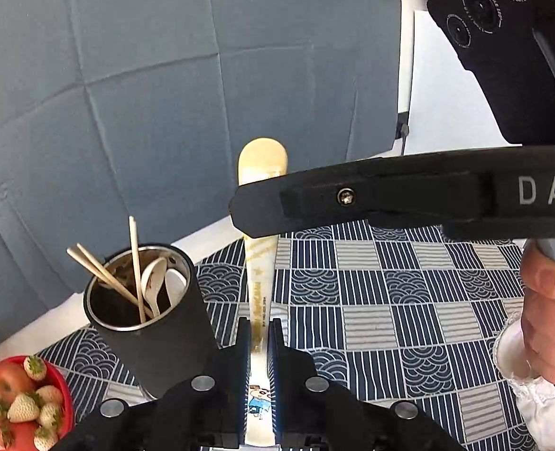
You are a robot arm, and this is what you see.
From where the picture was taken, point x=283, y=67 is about 481 mm away.
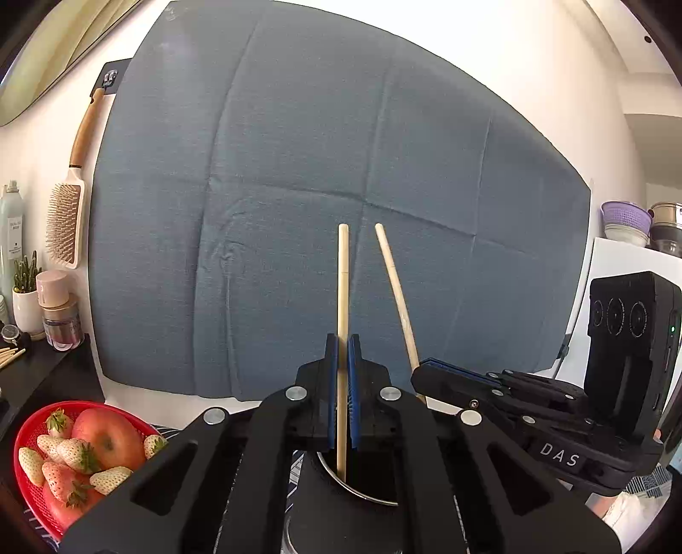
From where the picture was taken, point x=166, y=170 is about 247 mm away.
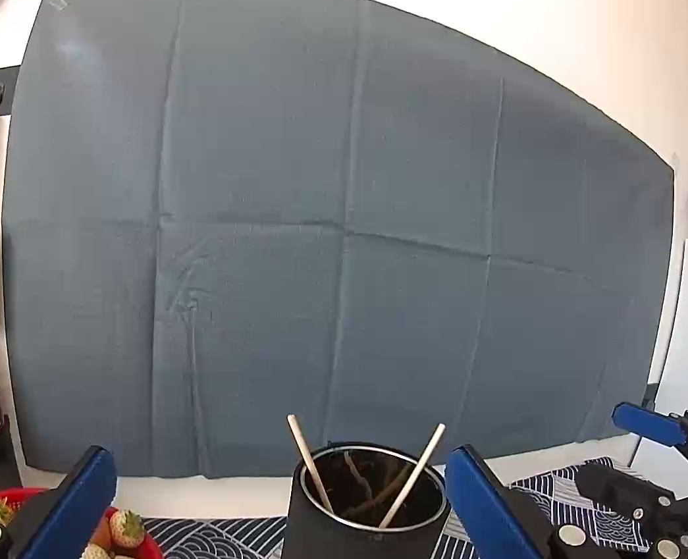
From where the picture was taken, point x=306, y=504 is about 207 mm away.
